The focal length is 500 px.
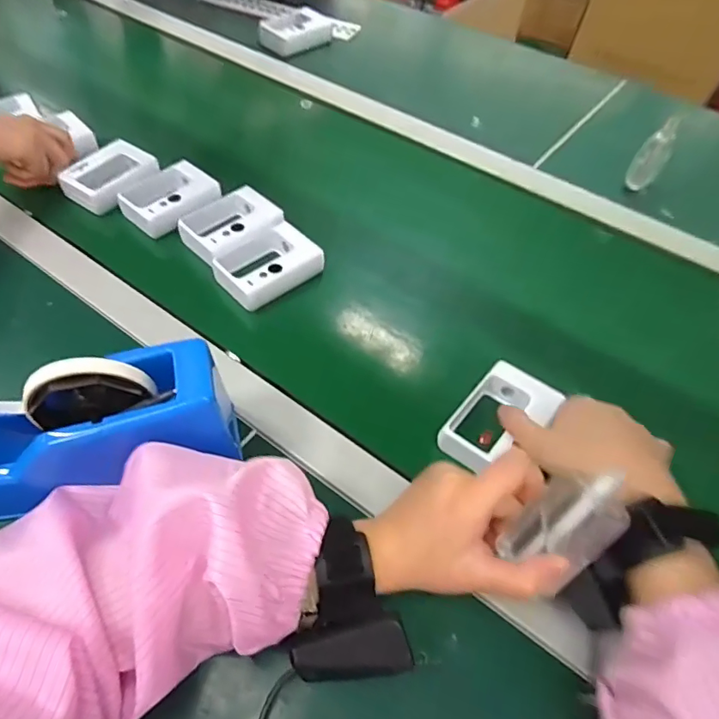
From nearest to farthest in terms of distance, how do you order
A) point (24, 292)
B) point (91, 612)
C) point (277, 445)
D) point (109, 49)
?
point (91, 612)
point (277, 445)
point (24, 292)
point (109, 49)

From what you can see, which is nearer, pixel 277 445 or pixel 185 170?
pixel 277 445

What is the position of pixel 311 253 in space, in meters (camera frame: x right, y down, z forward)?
(-0.052, -0.099, 0.513)

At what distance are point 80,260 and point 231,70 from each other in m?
0.86

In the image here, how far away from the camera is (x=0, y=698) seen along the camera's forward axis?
18.3 centimetres

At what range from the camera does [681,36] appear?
1.93 metres

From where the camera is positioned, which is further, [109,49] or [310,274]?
[109,49]

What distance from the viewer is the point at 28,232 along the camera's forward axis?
522 millimetres

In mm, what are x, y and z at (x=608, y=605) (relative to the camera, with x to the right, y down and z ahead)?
(145, 148, 291)

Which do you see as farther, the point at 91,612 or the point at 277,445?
the point at 277,445

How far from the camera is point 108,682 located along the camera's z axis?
0.23 m

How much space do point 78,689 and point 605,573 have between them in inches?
11.60

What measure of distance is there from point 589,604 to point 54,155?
2.203 ft

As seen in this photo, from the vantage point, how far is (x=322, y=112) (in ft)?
3.92

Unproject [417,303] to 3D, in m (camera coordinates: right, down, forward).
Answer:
(0.124, -0.116, 1.223)

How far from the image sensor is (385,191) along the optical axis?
1198 millimetres

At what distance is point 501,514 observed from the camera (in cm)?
30.4

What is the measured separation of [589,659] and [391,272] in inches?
40.15

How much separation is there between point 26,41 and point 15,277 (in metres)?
0.95

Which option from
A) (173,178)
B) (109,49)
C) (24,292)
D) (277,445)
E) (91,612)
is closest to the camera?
(91,612)

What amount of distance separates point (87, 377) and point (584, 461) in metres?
0.31

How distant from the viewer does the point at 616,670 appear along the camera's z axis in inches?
10.78

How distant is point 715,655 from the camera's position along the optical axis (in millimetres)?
233
